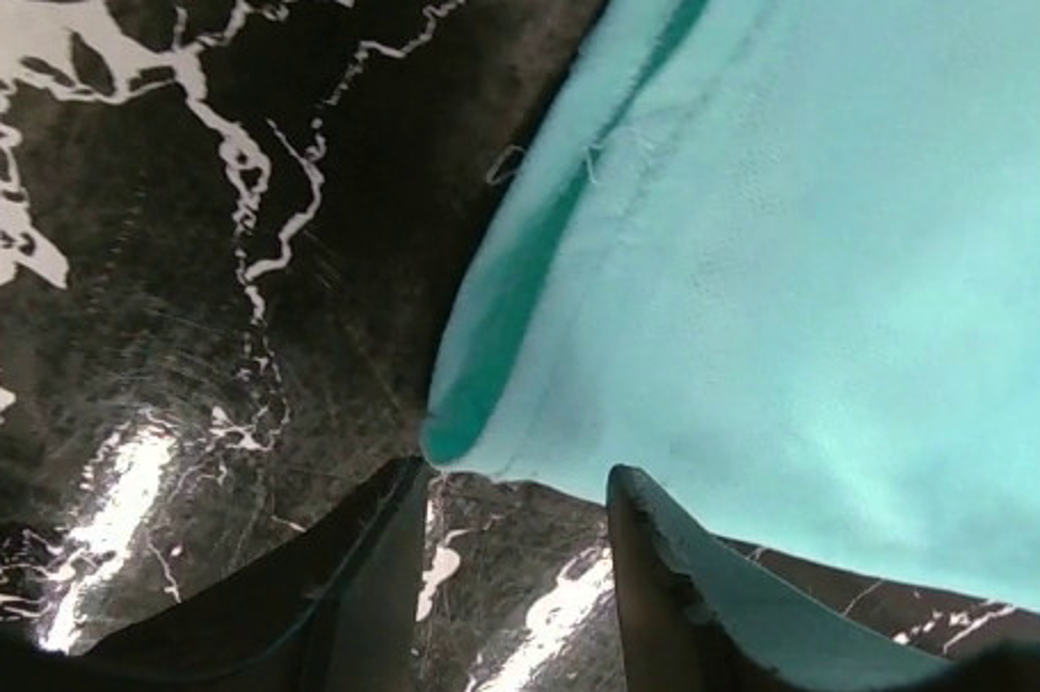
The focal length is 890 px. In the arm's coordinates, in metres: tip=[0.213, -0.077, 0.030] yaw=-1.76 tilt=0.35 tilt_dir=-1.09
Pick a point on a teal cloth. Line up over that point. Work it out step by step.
Teal cloth: pixel (872, 240)
Where the gripper would land: (494, 433)
Offset right in the image ≈ 0.076 m
Offset up in the image ≈ 0.025 m
Image right, in the arm's axes = (cos(yaw), sin(yaw)) = (cos(-1.76), sin(-1.76)) = (-0.188, -0.982)
Image up, in the arm's axes = (-sin(yaw), cos(yaw)) = (0.982, -0.188)
Move = offset right × image right + offset up × image up = 0.076 × (-0.188, -0.982) + 0.025 × (0.982, -0.188) = (0.010, -0.079) m
New position = tip + move = (0.213, -0.077) + (0.010, -0.079) = (0.223, -0.156) m
Length of the move = √(0.010² + (-0.079)²) = 0.080 m
Already lined up (within 0.02 m)? 0.080 ≥ 0.02, so no
